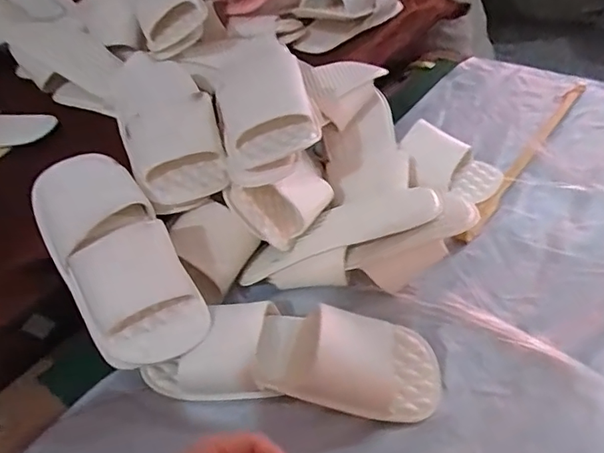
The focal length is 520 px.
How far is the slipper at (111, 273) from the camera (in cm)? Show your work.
Edges: (68, 158), (169, 359)
Actual size across the line of sight ≈ 22.0 cm
Size in the image = √((169 − 68)² + (359 − 158)²) = 225 px
Distance from the camera = focal length × actual size ÷ size in the image = 520 × 22.0 ÷ 225 = 50.8 cm
